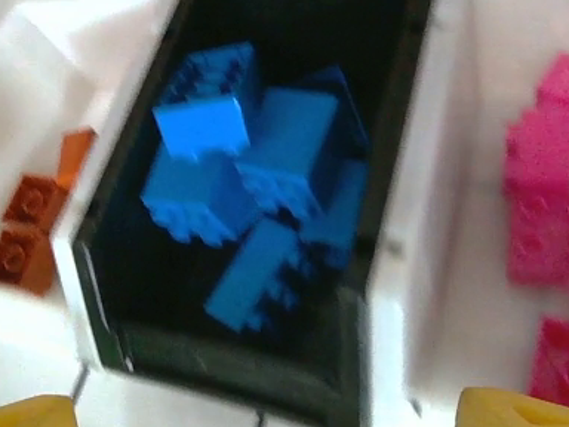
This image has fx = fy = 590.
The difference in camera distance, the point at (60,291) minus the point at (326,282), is 4.8 centimetres.
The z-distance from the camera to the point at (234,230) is 25.0 centimetres.
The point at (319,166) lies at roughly 23.0 centimetres from the camera.
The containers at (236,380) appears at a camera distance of 22.5 centimetres.
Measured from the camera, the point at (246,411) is 25.6 centimetres away.
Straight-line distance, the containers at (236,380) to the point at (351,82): 15.4 centimetres.
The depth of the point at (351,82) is 29.1 centimetres.
